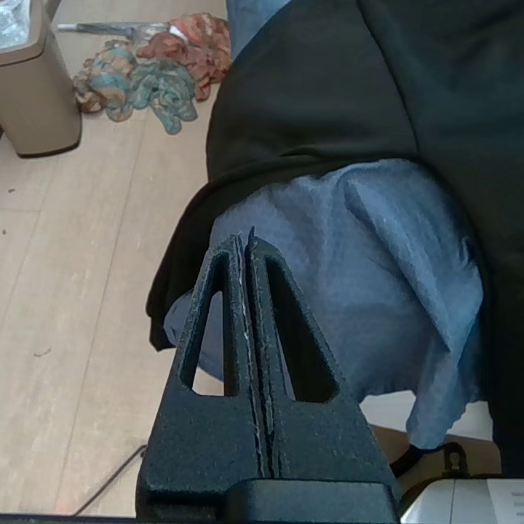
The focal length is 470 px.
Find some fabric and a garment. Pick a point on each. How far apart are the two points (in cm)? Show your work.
Fabric: pixel (360, 224), depth ~ 33.1 cm
Garment: pixel (499, 89), depth ~ 35.7 cm
Difference across the image ~ 15.8 cm
Depth difference = 35.7 - 33.1 = 2.6 cm
Total distance = sqrt(difference across the image**2 + depth difference**2) = sqrt(15.8**2 + 2.6**2) = 16.0 cm
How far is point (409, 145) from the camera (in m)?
0.332
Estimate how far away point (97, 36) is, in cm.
145.3
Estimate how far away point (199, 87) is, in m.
1.300
